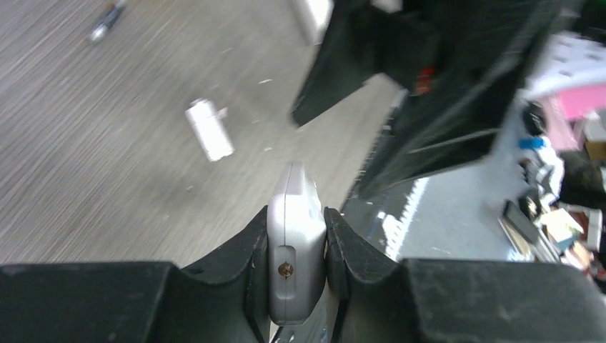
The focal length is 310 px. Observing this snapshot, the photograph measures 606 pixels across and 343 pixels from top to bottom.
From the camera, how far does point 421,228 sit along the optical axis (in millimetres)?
497

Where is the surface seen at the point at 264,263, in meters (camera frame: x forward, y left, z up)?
(0.098, 0.012, -0.029)

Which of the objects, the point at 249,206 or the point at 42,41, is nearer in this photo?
the point at 42,41

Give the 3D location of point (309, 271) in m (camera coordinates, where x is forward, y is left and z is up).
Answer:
(0.103, -0.002, -0.033)

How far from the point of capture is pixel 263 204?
342 millimetres

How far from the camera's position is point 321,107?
21.7cm

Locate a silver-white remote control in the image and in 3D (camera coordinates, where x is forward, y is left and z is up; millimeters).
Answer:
[291,214], at (102, 4, -14)

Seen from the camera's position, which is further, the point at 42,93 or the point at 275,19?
the point at 275,19

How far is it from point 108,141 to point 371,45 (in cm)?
22.8

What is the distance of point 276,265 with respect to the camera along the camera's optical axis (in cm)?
10.2

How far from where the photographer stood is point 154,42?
11.21 inches

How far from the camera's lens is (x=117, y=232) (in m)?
0.263

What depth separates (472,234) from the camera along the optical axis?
0.580 meters

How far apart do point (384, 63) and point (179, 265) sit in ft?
0.823

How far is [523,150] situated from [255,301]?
2.752 feet

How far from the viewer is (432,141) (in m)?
0.157

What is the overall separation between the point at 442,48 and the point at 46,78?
28.8 cm

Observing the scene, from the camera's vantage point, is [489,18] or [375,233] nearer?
[489,18]
